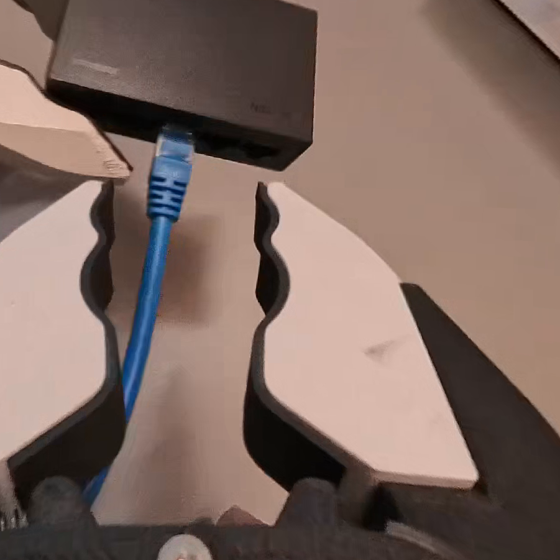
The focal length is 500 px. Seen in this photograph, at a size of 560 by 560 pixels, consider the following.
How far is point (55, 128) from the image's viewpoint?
0.429ft

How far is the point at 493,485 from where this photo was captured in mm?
71

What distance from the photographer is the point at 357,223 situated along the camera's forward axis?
29.3 centimetres

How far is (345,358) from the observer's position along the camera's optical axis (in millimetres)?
83

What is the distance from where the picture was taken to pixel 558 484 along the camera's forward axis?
7.3 centimetres

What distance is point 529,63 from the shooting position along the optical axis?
36.5 cm

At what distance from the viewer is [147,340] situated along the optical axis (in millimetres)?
139

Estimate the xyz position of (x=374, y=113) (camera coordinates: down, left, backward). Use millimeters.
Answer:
(-107, -55, -320)

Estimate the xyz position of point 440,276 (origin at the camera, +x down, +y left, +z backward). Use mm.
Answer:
(-5, -82, -296)

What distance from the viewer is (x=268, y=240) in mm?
105

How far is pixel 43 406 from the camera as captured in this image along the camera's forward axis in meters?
0.07
